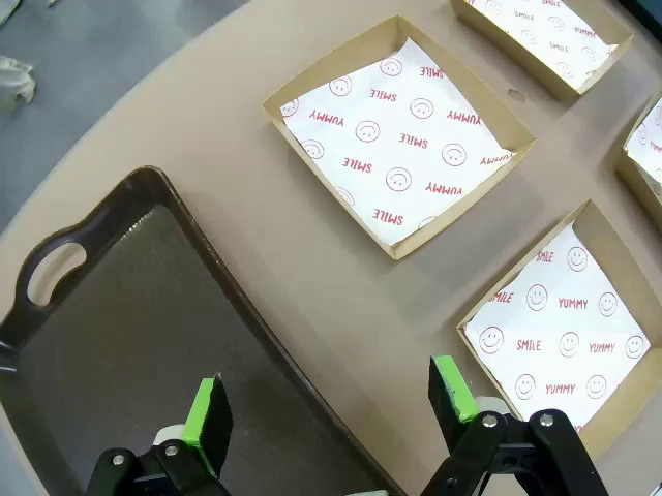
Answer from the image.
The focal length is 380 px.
**distance from camera to the spot at <267, 407>? (Unit: millimetres) A rough figure will do. Return JSON.**
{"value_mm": 233}

**How far does the box near <564, 331> lie from the point of view of this shot? (Unit: millimetres) A rough figure will do. Return JSON.**
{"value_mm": 222}

**i need the depth for the spot at <120, 323>
(Unit: millimetres) A rough figure will do. Return JSON.**
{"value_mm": 255}

**If I'm looking through this camera, how far away is the spot at <349, 313>? (Unit: millimetres) A rough figure will do. Return JSON.**
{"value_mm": 242}

**What distance separates the spot at <508, 308> from the camera? (Unit: millimetres) A rough figure will do. Return JSON.**
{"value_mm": 230}

**I'd like the distance from the camera to the spot at <71, 159>. (Unit: millimetres) A rough figure will do. Return JSON.**
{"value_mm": 291}

